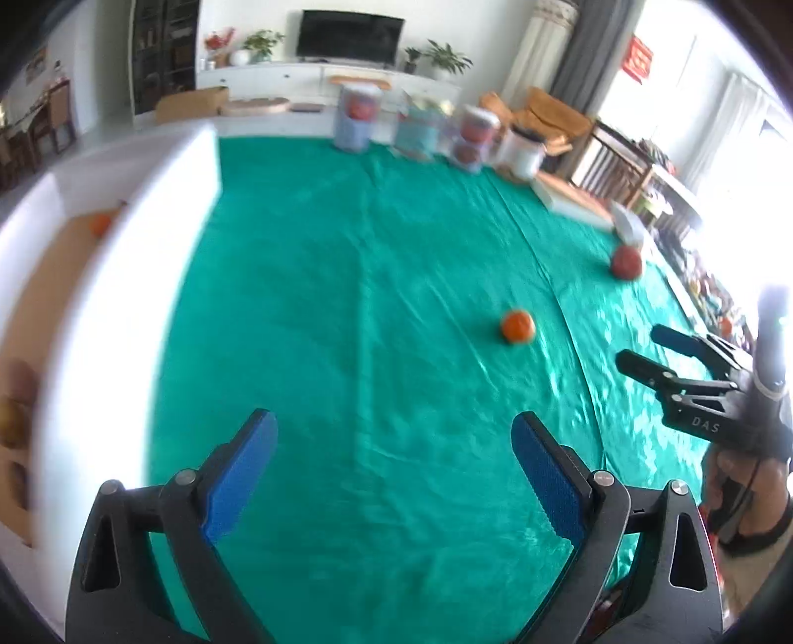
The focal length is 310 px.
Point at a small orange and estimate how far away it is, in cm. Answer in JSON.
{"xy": [519, 327], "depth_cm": 27.0}
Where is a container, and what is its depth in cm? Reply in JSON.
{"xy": [359, 99], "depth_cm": 37.2}
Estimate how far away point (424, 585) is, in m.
0.15
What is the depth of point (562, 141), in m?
1.43
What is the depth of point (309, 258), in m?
0.29
